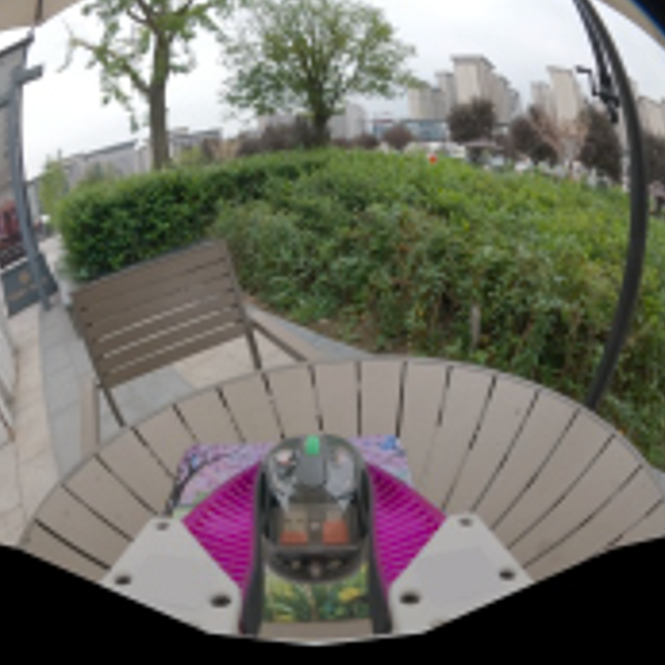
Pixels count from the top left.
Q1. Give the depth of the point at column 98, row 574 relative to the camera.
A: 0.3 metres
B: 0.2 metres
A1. B

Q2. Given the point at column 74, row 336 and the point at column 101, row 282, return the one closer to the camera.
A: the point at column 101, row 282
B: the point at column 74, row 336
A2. A

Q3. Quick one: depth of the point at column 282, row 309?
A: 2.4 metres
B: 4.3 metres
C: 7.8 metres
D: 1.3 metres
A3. A

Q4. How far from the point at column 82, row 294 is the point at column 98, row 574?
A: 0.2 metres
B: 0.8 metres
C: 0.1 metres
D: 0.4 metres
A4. B

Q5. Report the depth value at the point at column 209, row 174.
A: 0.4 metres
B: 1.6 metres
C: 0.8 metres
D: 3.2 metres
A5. D

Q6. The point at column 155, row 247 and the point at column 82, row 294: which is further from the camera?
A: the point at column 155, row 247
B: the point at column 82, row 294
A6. A

